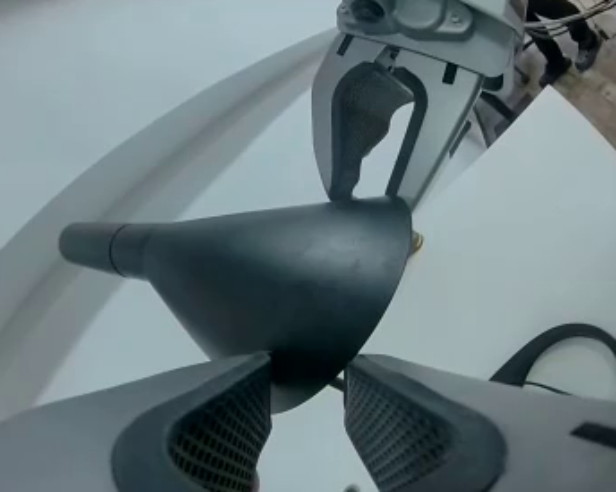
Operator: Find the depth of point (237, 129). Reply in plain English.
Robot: Around 86.3 cm.
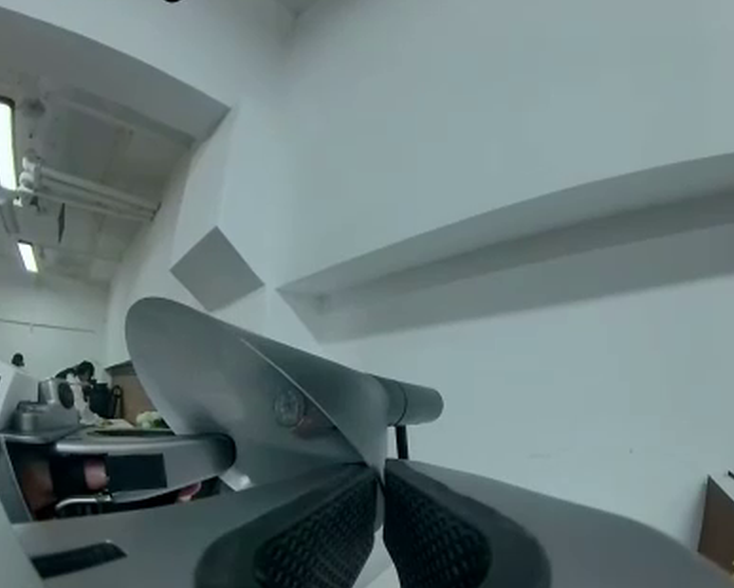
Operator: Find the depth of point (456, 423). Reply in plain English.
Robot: Around 55.7 cm.
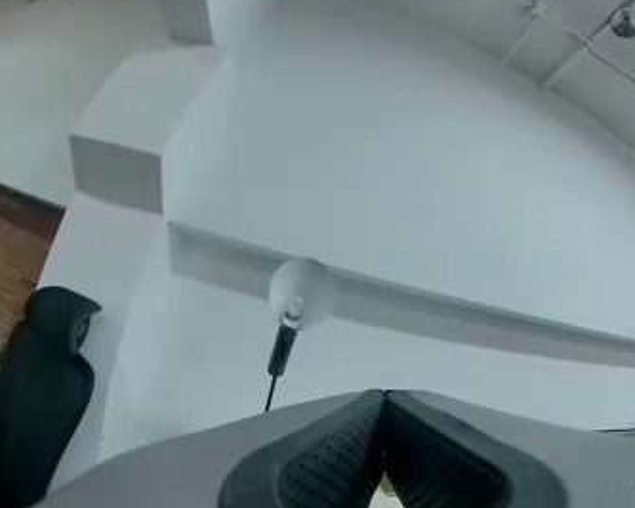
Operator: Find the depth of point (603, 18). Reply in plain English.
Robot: Around 80.5 cm.
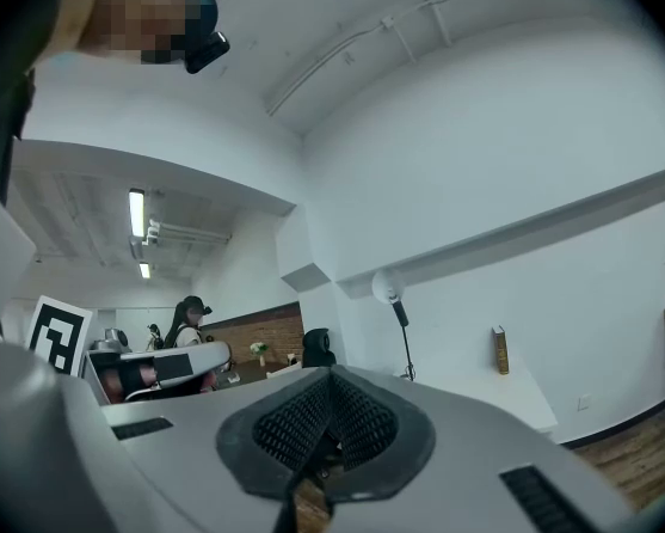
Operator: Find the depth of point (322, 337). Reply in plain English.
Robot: Around 113.9 cm.
